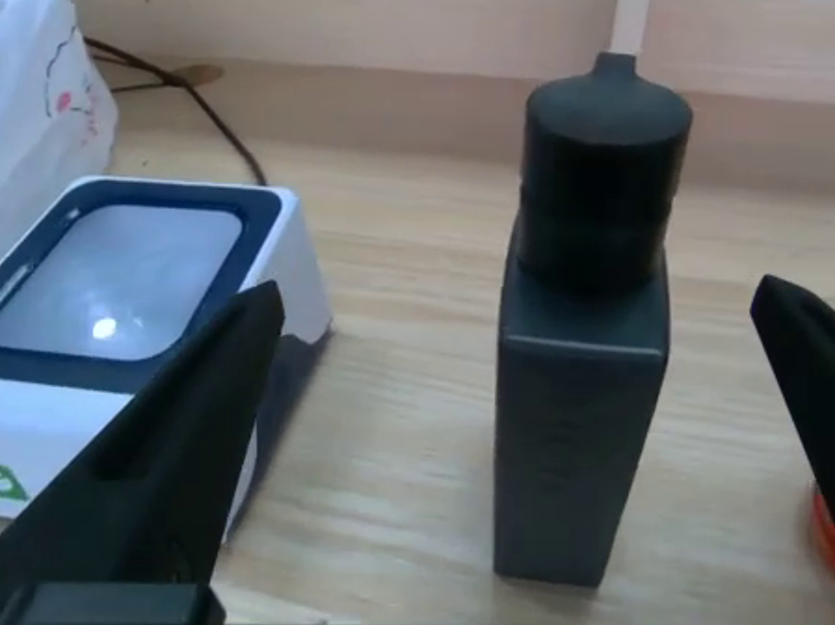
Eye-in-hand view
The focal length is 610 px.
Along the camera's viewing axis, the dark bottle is 5 inches out.
